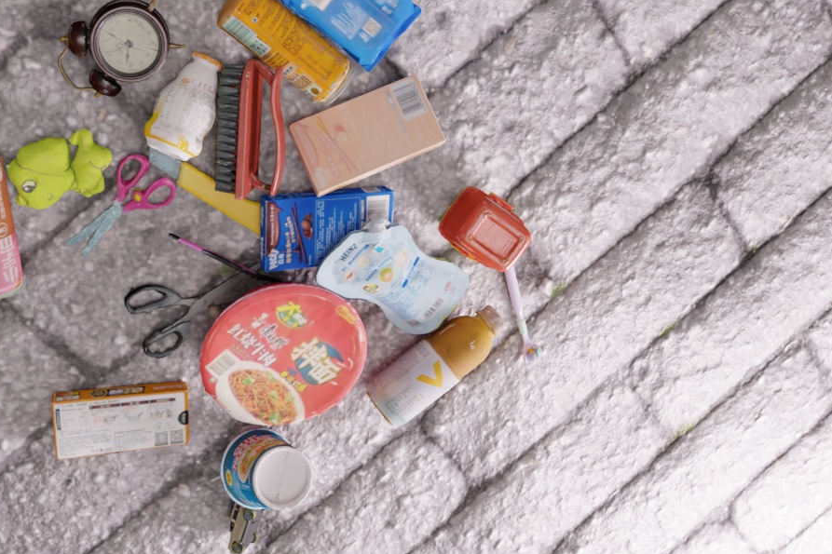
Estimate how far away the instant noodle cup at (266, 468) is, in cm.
100.4
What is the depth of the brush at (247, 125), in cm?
90.2
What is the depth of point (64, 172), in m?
0.873
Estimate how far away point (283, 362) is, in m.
0.955
